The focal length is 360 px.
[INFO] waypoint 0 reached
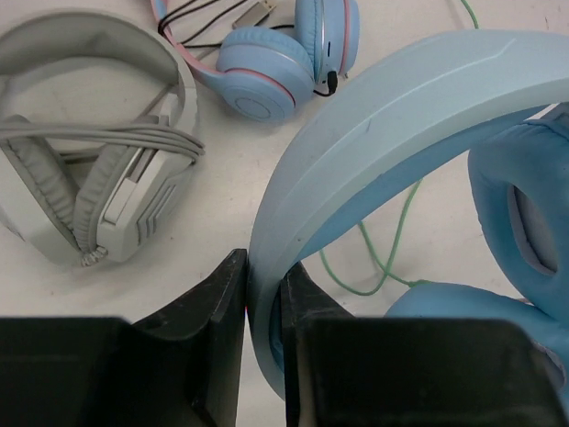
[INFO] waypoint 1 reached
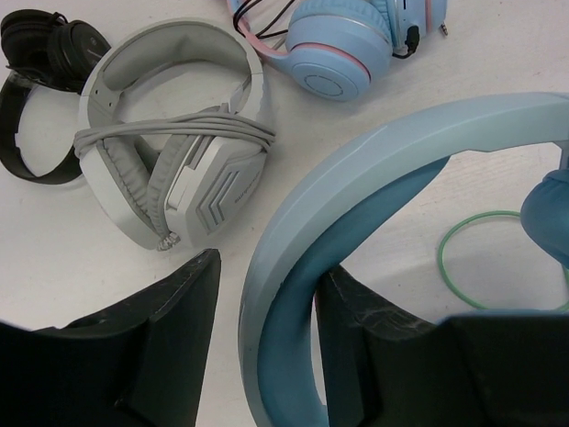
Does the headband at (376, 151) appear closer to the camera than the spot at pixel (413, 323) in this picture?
Nope
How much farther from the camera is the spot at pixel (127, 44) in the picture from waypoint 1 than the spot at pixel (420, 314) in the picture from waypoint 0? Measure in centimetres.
13.6 centimeters
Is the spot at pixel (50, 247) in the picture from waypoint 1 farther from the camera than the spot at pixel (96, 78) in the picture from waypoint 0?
Yep
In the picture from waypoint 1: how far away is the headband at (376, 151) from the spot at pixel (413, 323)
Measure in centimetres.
5.0 centimeters
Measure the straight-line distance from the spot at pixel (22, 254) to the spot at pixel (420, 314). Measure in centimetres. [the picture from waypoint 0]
33.3 centimeters
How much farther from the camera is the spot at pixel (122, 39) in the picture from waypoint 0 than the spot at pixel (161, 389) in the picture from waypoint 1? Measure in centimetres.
22.3 centimeters
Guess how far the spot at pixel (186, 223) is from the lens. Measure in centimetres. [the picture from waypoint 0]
34.3 centimeters
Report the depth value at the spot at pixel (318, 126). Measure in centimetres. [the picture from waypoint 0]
11.4 centimeters
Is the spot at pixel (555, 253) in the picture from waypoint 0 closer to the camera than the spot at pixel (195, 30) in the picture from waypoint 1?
Yep
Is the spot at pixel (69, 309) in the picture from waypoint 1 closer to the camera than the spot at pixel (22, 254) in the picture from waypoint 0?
Nope
